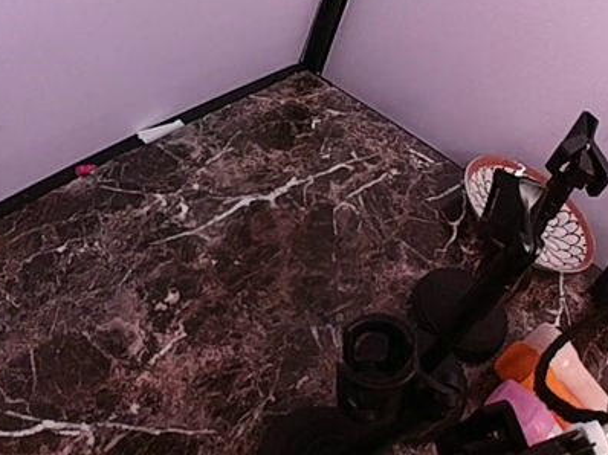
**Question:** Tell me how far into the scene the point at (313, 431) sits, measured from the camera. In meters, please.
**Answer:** 0.372m

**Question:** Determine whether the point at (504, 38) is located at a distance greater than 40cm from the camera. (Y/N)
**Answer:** Y

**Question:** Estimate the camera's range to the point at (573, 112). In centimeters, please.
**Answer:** 65.8cm

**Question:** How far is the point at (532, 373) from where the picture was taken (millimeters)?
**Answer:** 439mm

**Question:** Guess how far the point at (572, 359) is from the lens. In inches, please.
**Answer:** 18.2in

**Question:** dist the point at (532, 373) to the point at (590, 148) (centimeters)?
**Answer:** 20.6cm

